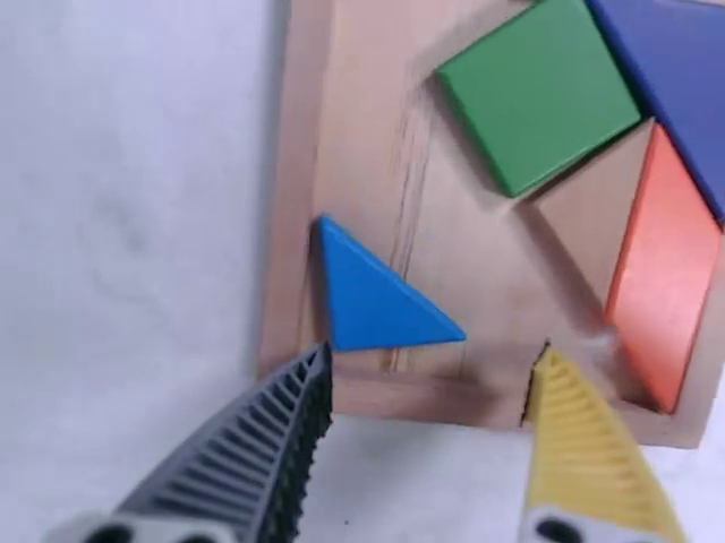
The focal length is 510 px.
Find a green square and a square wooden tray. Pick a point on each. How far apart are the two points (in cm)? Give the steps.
Green square: at (538, 95), depth ≈ 11.6 cm
Square wooden tray: at (341, 136), depth ≈ 12.4 cm
Offset across the image ≈ 4.5 cm
Depth offset = 12.4 - 11.6 = 0.8 cm
Straight-line distance = √(offset across the image² + depth offset²) = √(4.5² + 0.8²) = 4.6 cm
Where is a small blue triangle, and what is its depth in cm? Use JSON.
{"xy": [374, 299], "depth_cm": 12.5}
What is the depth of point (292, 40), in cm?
11.7
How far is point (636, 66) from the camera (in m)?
0.12
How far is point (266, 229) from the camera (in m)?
0.13
